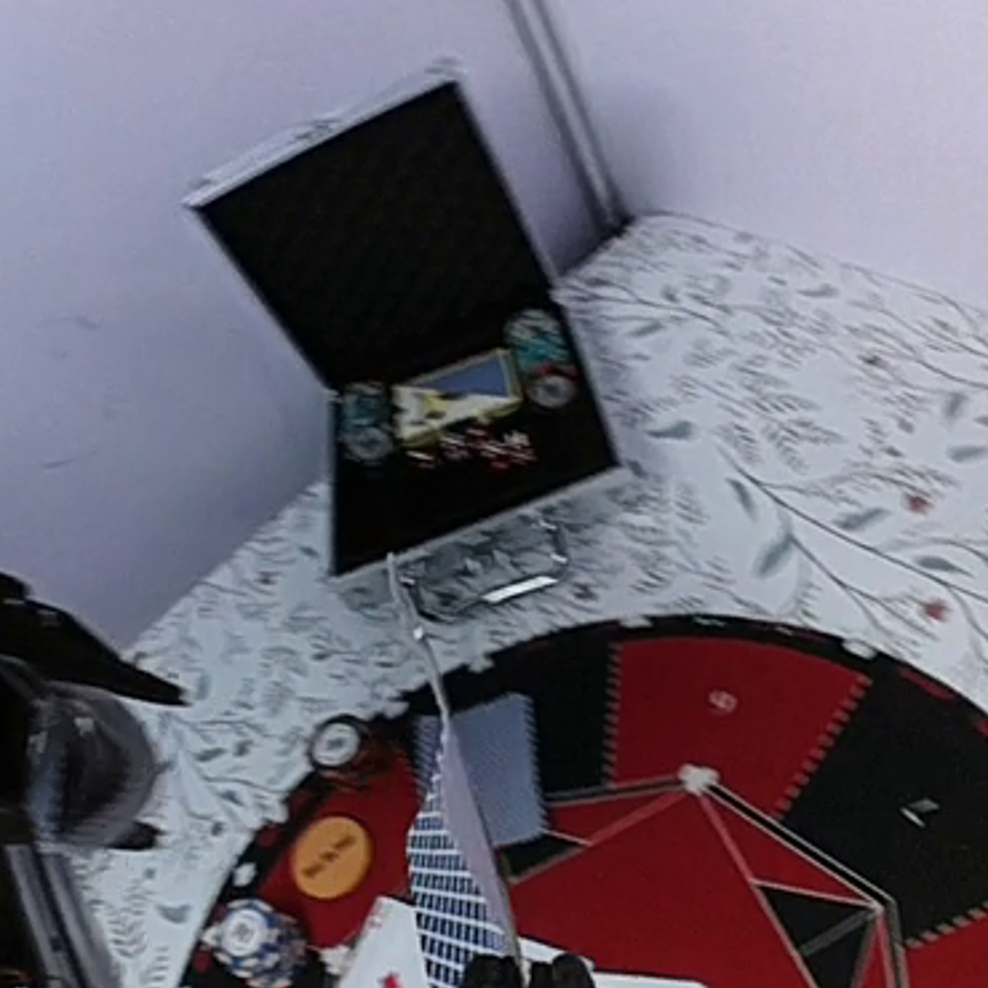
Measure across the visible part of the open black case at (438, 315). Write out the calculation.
Real size ≈ 20.1 cm
Endpoints: (310, 365), (549, 272)
Apparent size = sqrt((549 - 310)^2 + (365 - 272)^2) = 256 px
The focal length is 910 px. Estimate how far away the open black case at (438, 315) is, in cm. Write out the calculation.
Distance = focal length * real size / apparent size = 910 * 20.1 / 256 = 71.4 cm
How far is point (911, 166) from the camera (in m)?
0.530
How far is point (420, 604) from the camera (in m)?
0.569
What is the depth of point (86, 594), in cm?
69.4
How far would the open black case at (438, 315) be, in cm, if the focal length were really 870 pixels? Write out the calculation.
Distance = focal length * real size / apparent size = 870 * 20.1 / 256 = 68.3 cm
